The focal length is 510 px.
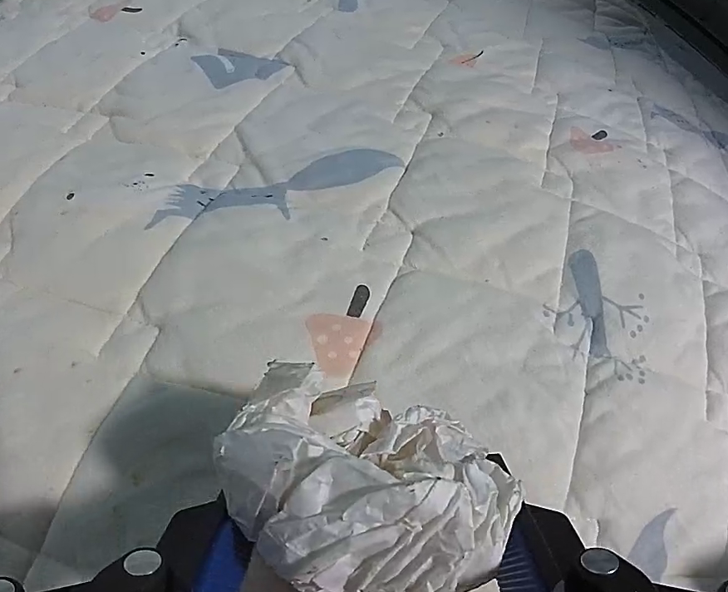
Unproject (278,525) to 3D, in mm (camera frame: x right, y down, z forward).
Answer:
(-15, 39, 81)

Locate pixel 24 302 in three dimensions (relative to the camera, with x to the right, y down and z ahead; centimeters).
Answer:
(-11.7, 0.0, 14.9)

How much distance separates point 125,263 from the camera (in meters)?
0.164

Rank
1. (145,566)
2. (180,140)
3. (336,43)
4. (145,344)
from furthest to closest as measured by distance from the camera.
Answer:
(336,43) > (180,140) > (145,344) > (145,566)

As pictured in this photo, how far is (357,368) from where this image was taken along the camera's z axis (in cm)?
15.6

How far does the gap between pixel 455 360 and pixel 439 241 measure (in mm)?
49

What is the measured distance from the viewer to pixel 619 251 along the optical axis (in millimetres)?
207

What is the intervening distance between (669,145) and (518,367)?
21.3cm

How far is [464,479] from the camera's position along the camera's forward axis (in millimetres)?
91

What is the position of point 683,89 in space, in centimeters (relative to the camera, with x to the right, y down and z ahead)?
(25.8, -17.4, 33.3)

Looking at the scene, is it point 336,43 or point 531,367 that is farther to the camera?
point 336,43

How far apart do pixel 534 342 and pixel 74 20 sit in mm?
320

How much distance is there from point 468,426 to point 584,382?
0.050m

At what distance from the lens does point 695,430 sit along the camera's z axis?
0.536 ft

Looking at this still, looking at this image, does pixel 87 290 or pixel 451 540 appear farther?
pixel 87 290

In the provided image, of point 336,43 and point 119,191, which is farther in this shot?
point 336,43

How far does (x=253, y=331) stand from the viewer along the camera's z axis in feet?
0.516

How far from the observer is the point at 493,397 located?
0.158 meters

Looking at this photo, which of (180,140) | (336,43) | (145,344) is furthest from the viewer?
(336,43)

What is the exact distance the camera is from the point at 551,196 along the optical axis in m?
0.217

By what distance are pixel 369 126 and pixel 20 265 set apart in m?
0.157

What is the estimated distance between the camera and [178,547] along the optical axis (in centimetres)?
8.0

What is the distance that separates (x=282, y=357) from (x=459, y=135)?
0.140m
